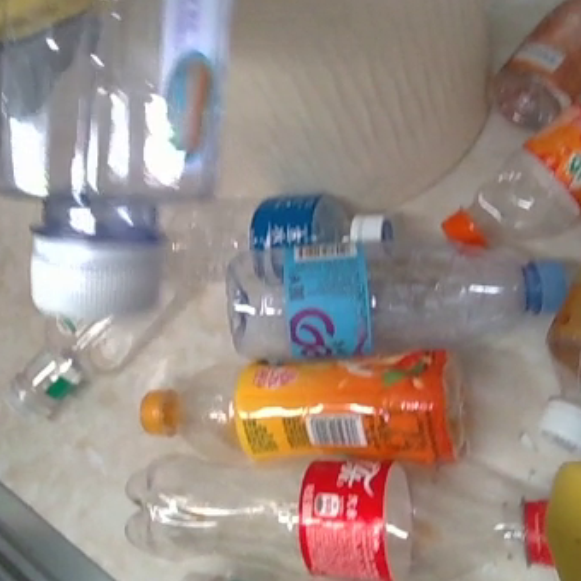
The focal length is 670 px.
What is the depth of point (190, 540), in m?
0.400
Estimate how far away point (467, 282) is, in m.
0.415
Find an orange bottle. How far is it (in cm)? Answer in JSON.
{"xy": [351, 407], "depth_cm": 37.0}
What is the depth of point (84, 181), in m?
0.162
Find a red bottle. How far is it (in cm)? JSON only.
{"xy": [351, 518], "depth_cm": 33.7}
